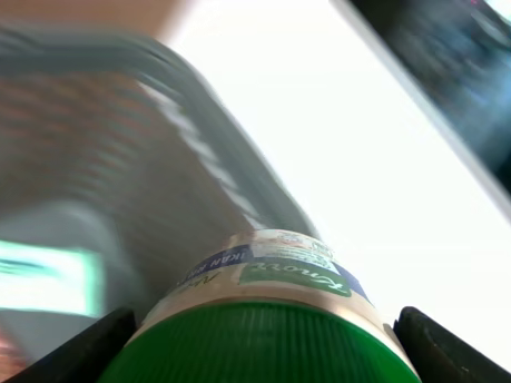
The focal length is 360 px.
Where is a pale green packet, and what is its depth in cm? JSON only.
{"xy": [13, 276], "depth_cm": 38.4}
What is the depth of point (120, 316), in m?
0.093
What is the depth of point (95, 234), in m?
0.468
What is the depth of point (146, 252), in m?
0.457
